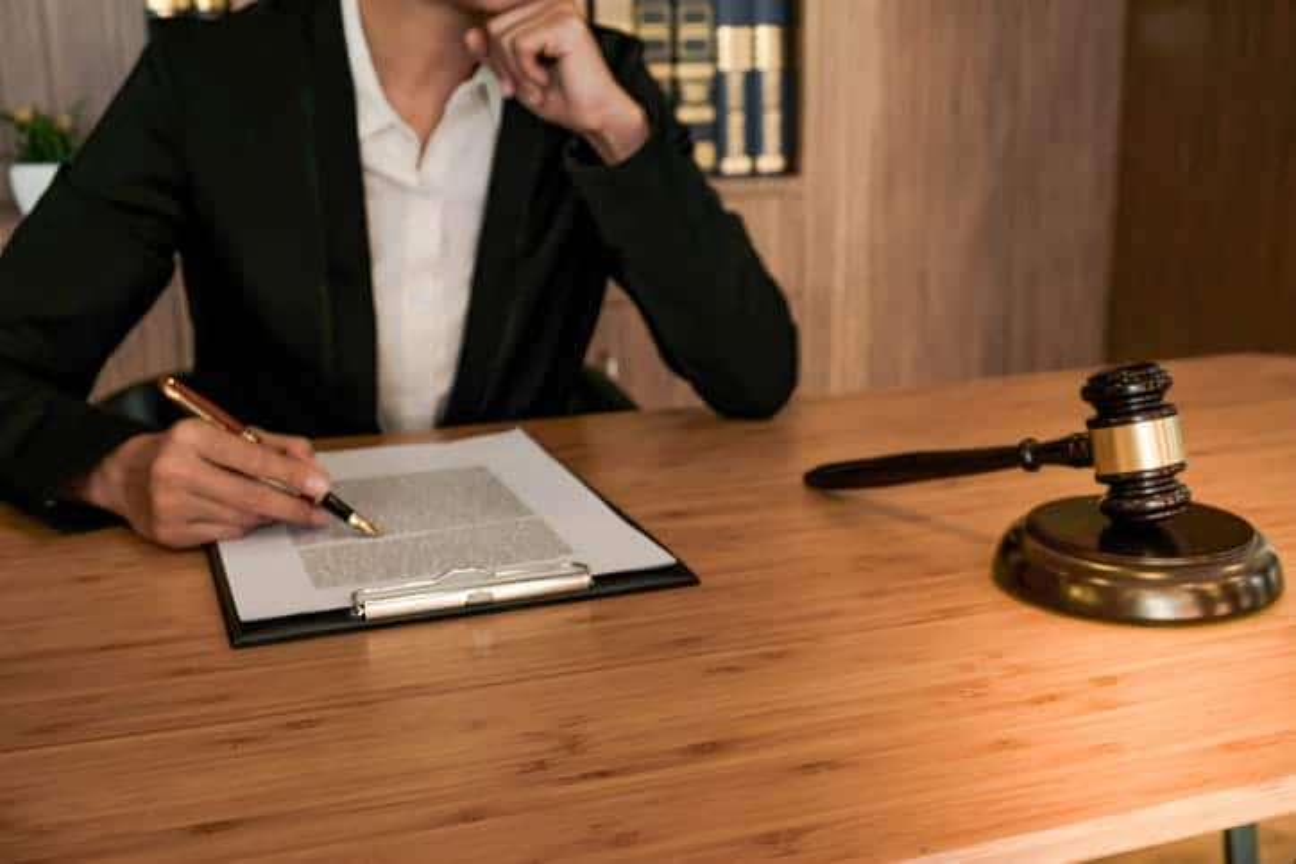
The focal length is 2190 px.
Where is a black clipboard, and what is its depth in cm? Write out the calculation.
Pixel: (353, 623)
Edge pixels: (228, 623), (690, 569)
Size in pixels = √((690 - 228)² + (623 - 569)²) = 465 px
Real size ≈ 20.4 cm
Depth = focal length × real size / size in pixels = 2190 × 20.4 / 465 = 96.1 cm
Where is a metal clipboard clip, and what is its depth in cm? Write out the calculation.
Pixel: (469, 589)
Edge pixels: (351, 605), (591, 573)
Size in pixels = √((591 - 351)² + (605 - 573)²) = 242 px
Real size ≈ 10.9 cm
Depth = focal length × real size / size in pixels = 2190 × 10.9 / 242 = 98.6 cm
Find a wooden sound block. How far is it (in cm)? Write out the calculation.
Pixel: (1139, 566)
Edge pixels: (996, 555), (1278, 573)
Size in pixels = √((1278 - 996)² + (573 - 555)²) = 283 px
Real size ≈ 12.6 cm
Depth = focal length × real size / size in pixels = 2190 × 12.6 / 283 = 97.5 cm
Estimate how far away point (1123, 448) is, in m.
0.987
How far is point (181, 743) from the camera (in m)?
0.855
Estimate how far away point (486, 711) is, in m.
0.879
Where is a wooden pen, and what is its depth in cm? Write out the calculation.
Pixel: (249, 435)
Edge pixels: (160, 378), (376, 535)
Size in pixels = √((376 - 160)² + (535 - 378)²) = 267 px
Real size ≈ 14.0 cm
Depth = focal length × real size / size in pixels = 2190 × 14.0 / 267 = 114.8 cm
